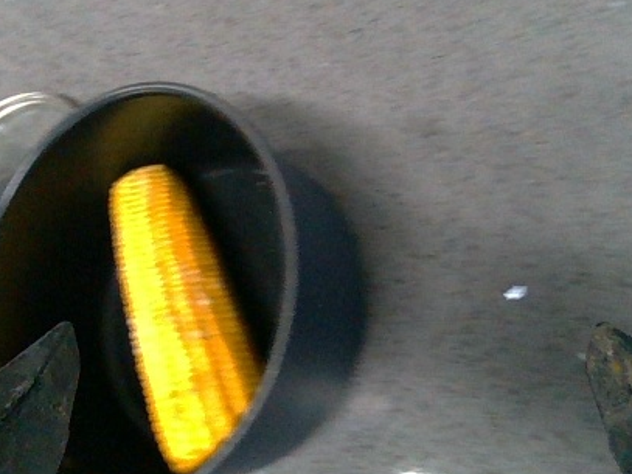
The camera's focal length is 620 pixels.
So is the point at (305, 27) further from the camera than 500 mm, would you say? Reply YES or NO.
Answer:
NO
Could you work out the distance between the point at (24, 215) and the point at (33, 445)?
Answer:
228 mm
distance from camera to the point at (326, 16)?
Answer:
332 mm
